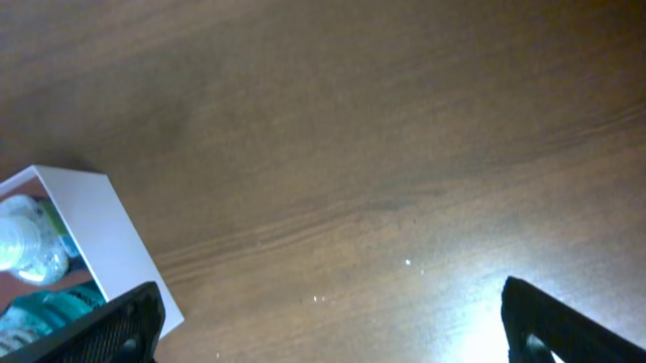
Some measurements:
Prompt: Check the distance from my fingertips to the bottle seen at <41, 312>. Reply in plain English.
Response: Measured from the fingertips, the bottle seen at <41, 312> is 26.6 cm away.

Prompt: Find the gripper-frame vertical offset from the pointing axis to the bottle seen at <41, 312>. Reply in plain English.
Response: The TCP, moving up or down in the tool frame to center on the bottle seen at <41, 312>, needs to go 12.1 cm down.

